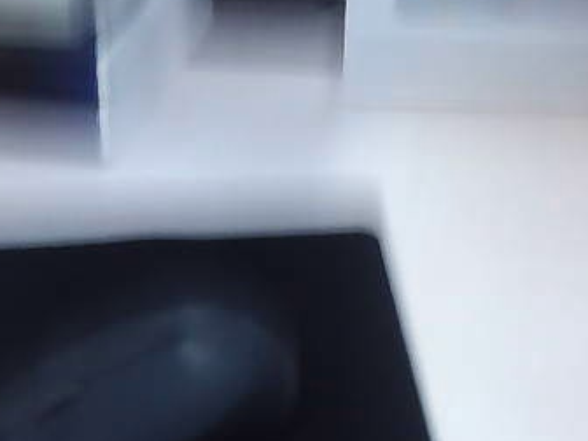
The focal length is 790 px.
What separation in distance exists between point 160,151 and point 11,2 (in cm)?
11.1

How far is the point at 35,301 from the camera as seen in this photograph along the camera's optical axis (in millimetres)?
303

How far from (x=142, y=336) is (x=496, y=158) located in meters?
0.215

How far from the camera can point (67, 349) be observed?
9.60 inches

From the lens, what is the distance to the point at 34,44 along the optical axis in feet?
1.325

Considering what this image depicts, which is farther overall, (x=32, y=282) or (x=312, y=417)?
(x=32, y=282)

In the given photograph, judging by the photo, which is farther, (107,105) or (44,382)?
(107,105)

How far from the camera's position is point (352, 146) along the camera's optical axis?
1.302ft

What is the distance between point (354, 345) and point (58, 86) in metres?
0.216

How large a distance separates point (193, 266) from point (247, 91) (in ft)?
0.499

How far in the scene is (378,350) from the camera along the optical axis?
283mm

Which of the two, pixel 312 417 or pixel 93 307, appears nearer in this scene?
pixel 312 417

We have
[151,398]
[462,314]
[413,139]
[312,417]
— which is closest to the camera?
[151,398]

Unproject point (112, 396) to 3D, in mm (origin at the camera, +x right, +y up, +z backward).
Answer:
(-53, -52, -230)

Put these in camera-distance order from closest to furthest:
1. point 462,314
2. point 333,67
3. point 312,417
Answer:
1. point 312,417
2. point 462,314
3. point 333,67

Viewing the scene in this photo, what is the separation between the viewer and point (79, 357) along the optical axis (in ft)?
0.784

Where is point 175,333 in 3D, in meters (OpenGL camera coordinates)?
(-0.036, -0.034, -0.240)

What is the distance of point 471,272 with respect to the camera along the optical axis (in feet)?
1.049

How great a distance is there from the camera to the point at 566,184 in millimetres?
369

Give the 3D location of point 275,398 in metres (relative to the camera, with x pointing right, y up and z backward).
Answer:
(-0.006, -0.056, -0.247)

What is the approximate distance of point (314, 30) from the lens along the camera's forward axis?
1.658 feet

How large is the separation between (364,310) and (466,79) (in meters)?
0.202

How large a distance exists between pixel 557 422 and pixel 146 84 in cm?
29.2
